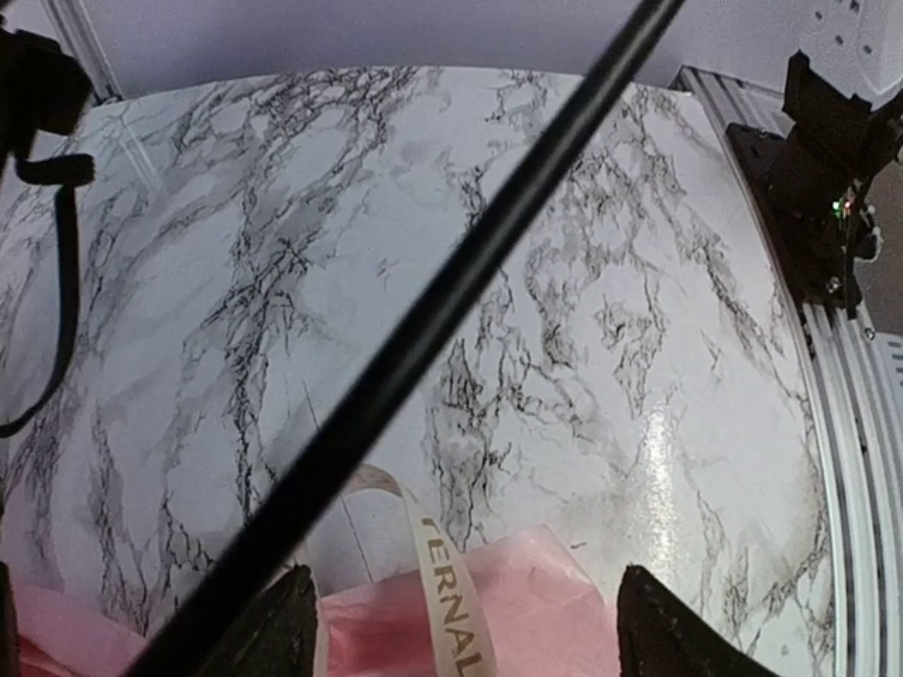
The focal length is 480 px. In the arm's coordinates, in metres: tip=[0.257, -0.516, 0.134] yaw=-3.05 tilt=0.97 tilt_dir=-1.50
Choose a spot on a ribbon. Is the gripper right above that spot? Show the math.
Ribbon: pixel (446, 621)
Spot straight below the gripper: (462, 598)
Error right in the picture ≈ -0.005 m
Error up in the picture ≈ -0.008 m
Picture right, in the arm's axes = (cos(yaw), sin(yaw)) = (cos(-3.05), sin(-3.05)) = (-0.996, -0.091)
Picture up, in the arm's axes = (-sin(yaw), cos(yaw)) = (0.091, -0.996)
Move = error right × picture right + error up × picture up = -0.005 × (-0.996, -0.091) + (-0.008) × (0.091, -0.996) = (0.004, 0.008) m
New position = tip + move = (0.257, -0.516) + (0.004, 0.008) = (0.261, -0.508) m
Length of the move = √(0.004² + 0.008²) = 0.009 m
Lined up (within 0.02 m)? 0.009 < 0.02, so yes
